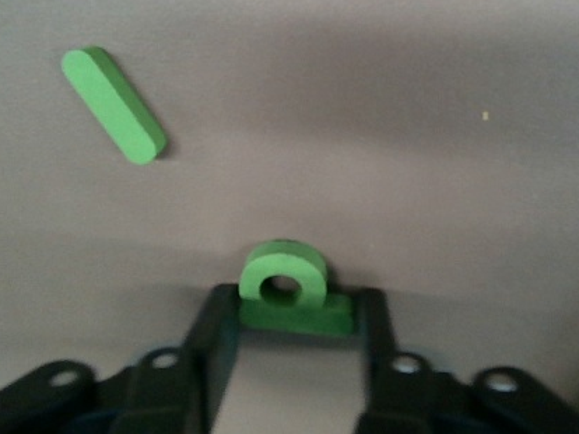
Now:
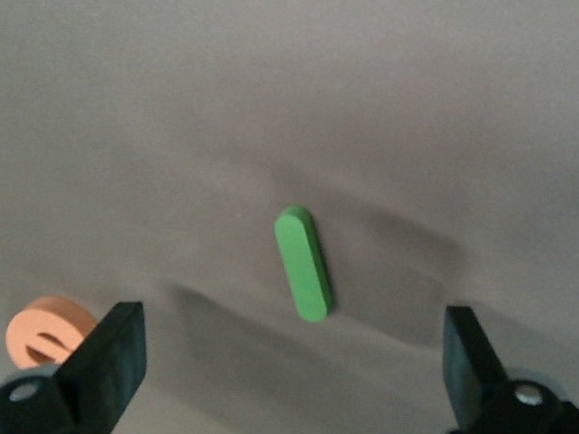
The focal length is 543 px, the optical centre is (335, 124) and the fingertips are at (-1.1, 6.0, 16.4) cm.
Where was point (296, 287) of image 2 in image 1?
[112, 128]
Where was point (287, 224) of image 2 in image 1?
[75, 63]
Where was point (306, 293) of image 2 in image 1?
[127, 132]
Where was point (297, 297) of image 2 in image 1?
[117, 139]
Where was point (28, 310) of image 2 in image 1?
out of view
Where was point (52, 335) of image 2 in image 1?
out of view
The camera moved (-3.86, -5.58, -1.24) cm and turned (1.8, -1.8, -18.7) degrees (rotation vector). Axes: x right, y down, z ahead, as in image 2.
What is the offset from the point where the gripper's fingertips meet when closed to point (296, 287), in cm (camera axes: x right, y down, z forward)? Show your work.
Same point in image 1: (112, 128)
Lens distortion: small
Without the rotation = (112, 128) rotated by (-1.8, 1.8, 18.7) degrees = (139, 77)
Parallax in y = 77 - 287 = -210 px
Pixels from centre = 77 - 124 = -47 px
Depth = (focal length * move down - pixels from centre * move ahead) / parallax = (543 * (-5.58) - (-47) * (-1.24)) / (-210) = (-3029.94 - 58.28) / (-210) = -3088.22 / (-210) = 14.7 cm
Right of the camera = (x - centre x) * depth / focal length = (296 - 335) * 14.7 / 543 = -1.1 cm
Down from the camera = (y - centre y) * depth / focal length = (287 - 124) * 14.7 / 543 = 4.4 cm
Offset = (right, down, depth) - fingertips = (-1.1, 4.4, 14.7) - (-1.1, 6.0, 16.4) = (0.0, -1.6, -1.7) cm
Between the fingers? maybe
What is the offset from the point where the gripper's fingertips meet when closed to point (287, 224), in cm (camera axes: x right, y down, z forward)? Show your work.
Same point in image 1: (75, 63)
Lens distortion: small
Without the rotation = (75, 63) rotated by (-1.8, 1.8, 18.7) degrees = (126, 5)
Parallax in y = 5 - 224 = -219 px
Pixels from centre = 5 - 124 = -119 px
Depth = (focal length * move down - pixels from centre * move ahead) / parallax = (543 * (-5.58) - (-119) * (-1.24)) / (-219) = (-3029.94 - 147.56) / (-219) = -3177.5 / (-219) = 14.5 cm
Right of the camera = (x - centre x) * depth / focal length = (287 - 335) * 14.5 / 543 = -1.3 cm
Down from the camera = (y - centre y) * depth / focal length = (224 - 124) * 14.5 / 543 = 2.7 cm
Offset = (right, down, depth) - fingertips = (-1.3, 2.7, 14.5) - (-1.1, 6.0, 16.4) = (-0.2, -3.3, -1.9) cm
Between the fingers? no
